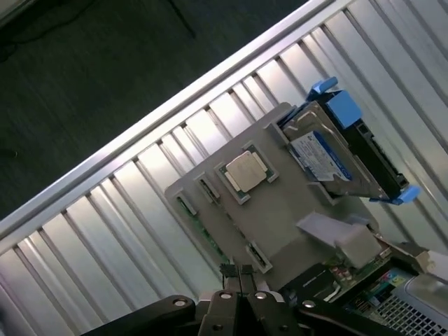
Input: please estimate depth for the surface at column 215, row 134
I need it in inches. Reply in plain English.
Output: About 14.8 inches.
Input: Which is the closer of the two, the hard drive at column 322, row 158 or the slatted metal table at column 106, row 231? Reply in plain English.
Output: It's the hard drive.
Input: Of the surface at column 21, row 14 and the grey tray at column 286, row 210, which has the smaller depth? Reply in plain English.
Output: The grey tray at column 286, row 210 is closer.
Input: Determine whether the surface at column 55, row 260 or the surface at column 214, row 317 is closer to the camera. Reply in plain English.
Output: Looks like the surface at column 214, row 317.
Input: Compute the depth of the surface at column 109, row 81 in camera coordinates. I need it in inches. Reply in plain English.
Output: Looks like 48.4 inches.
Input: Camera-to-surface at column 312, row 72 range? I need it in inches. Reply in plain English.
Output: I'd estimate 15.1 inches.
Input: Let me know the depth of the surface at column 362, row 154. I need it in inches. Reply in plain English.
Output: The camera is 8.8 inches from the surface at column 362, row 154.
